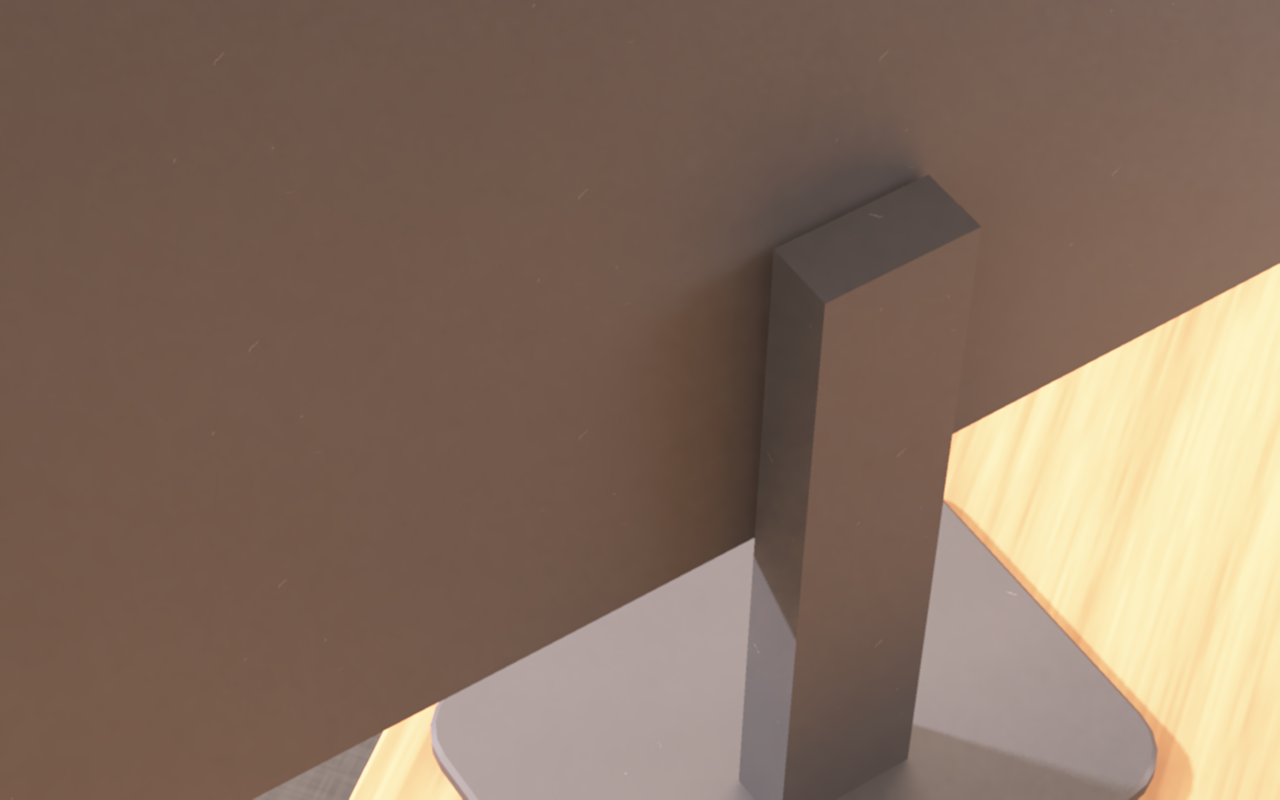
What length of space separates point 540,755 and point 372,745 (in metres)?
0.788

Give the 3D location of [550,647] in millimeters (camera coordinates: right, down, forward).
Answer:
(-32, 89, 1127)

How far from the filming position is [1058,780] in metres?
1.093

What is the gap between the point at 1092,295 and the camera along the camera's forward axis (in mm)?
1011

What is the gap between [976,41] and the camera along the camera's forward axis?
87.8cm

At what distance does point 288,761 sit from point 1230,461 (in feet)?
1.449

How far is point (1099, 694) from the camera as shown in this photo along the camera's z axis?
1117mm

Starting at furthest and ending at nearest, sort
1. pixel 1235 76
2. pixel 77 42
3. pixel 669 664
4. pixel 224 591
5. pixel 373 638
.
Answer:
pixel 669 664, pixel 1235 76, pixel 373 638, pixel 224 591, pixel 77 42

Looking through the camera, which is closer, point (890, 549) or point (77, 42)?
point (77, 42)

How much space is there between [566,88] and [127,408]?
0.136m

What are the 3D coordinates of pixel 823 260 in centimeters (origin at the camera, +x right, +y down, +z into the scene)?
(5.2, -3.9, 88.4)

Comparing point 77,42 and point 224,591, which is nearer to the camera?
point 77,42

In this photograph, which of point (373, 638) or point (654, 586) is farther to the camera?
point (654, 586)

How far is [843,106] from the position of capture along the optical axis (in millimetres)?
862

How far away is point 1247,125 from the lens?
3.267ft

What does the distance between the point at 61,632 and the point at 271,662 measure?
0.266 feet

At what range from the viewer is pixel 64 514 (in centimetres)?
78.6

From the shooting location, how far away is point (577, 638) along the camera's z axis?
1130 mm

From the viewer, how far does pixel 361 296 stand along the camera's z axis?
2.614 feet

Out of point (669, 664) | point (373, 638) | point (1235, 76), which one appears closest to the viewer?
point (373, 638)

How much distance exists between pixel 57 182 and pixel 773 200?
0.237 meters

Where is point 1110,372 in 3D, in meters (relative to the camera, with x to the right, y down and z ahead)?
(0.185, -0.011, 1.230)

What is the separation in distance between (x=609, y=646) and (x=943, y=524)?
137 mm
